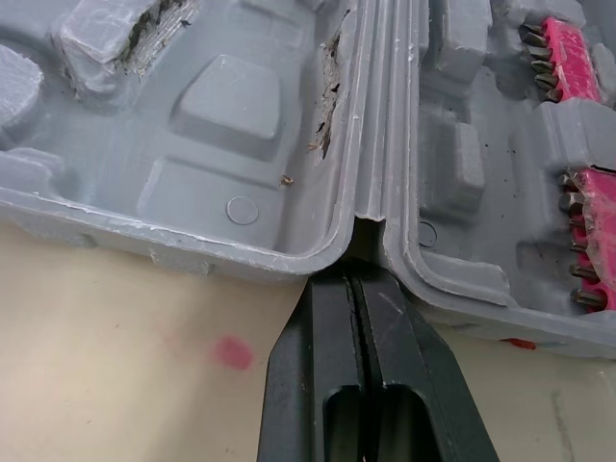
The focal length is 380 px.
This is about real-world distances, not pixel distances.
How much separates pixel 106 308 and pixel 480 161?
108mm

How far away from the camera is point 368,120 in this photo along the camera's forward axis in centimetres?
9.3

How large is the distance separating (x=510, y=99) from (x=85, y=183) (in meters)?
0.141

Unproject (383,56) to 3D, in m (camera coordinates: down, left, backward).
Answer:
(-0.049, -0.020, -0.105)

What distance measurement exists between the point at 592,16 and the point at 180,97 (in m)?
0.175

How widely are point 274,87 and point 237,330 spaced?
7.0 centimetres

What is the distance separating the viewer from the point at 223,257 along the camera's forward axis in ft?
0.251

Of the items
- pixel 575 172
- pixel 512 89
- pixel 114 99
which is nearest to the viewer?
pixel 114 99

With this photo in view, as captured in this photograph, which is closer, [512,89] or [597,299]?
[597,299]

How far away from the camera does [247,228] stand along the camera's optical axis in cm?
9.4

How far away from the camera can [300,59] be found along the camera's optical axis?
4.81 inches

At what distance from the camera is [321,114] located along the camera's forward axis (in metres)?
0.108

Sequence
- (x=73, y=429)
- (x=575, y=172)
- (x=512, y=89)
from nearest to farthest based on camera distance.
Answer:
1. (x=73, y=429)
2. (x=575, y=172)
3. (x=512, y=89)

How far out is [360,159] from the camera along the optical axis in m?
0.089

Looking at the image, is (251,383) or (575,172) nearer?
(251,383)

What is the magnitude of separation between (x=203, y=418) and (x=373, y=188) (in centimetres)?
6.2

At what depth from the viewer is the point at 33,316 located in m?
0.078

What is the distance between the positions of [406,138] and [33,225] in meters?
0.085

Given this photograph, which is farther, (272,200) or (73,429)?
(272,200)

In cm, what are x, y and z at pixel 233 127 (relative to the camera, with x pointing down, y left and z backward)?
(-2.7, 2.0, -9.9)

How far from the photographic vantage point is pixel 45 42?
9.4 centimetres

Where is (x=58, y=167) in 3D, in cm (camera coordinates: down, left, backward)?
(-1.3, 5.2, -7.7)

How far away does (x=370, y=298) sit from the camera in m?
0.074
